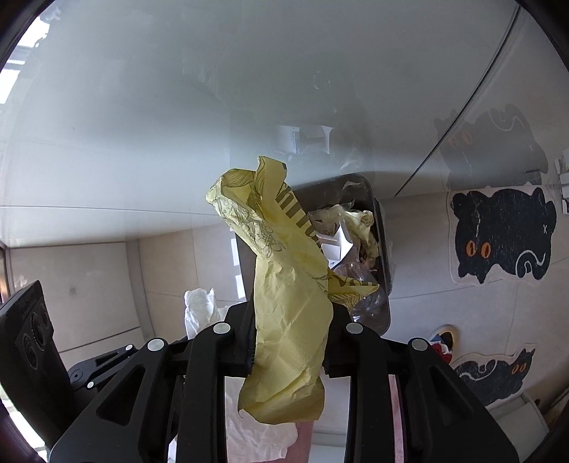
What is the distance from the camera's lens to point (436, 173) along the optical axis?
0.823 feet

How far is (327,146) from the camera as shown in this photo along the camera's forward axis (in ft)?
0.511

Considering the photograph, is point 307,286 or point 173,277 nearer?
point 307,286

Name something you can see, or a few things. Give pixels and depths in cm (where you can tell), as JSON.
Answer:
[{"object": "bin", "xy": [382, 256]}, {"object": "tissue", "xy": [200, 310], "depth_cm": 15.0}, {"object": "yellow wrapper", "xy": [288, 285], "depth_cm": 6.8}]

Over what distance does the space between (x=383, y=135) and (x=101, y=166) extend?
20.4 centimetres

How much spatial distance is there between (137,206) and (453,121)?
14.09 inches

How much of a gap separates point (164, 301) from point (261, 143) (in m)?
1.006

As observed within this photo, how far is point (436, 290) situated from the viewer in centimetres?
49.4

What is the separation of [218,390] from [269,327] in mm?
27

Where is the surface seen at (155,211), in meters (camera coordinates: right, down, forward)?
(-0.208, -0.038, 0.311)

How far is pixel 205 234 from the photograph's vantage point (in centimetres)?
76.7

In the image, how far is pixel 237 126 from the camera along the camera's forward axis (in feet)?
0.363

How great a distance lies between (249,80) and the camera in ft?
0.236

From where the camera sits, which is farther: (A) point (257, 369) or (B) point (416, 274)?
(B) point (416, 274)

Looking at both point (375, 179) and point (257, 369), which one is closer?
point (257, 369)

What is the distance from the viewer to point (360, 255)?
0.340 m

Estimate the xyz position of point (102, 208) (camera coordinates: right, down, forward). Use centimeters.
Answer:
(-24.2, -3.4, 21.7)

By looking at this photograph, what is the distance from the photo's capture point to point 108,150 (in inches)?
3.71
